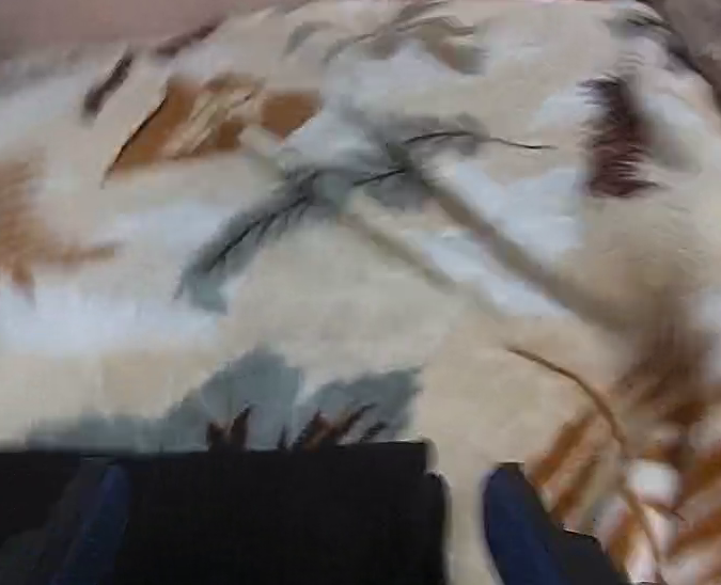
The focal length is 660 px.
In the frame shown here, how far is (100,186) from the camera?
0.362 meters

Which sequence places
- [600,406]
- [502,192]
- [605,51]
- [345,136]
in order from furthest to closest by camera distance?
[605,51] → [345,136] → [502,192] → [600,406]

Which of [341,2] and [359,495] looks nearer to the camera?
[359,495]

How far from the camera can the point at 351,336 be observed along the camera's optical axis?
0.851 ft

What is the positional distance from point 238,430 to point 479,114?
0.788 ft

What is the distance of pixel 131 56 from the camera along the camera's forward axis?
503mm

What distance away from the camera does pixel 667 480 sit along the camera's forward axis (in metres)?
0.181

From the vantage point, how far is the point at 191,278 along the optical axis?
29.5 cm

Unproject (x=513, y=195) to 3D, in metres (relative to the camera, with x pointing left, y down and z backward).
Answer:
(-0.069, -0.043, -0.290)

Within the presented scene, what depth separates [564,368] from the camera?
9.35 inches

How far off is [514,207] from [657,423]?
0.120 metres

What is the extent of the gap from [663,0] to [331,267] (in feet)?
1.355

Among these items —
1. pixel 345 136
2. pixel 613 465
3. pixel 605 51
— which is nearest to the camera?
pixel 613 465

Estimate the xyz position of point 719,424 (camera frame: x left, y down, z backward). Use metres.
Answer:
(-0.106, 0.038, -0.171)

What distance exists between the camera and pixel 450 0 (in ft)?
1.739

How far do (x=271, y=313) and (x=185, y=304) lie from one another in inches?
1.60

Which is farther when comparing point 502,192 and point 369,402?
point 502,192

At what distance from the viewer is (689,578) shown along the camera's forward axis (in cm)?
15.9

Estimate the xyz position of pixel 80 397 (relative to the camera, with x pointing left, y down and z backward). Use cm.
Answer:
(11.1, 4.2, -24.4)

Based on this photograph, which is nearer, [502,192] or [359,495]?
[359,495]

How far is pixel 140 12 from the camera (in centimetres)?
56.2

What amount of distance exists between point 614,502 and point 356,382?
4.09 inches

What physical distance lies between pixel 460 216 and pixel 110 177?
0.208m
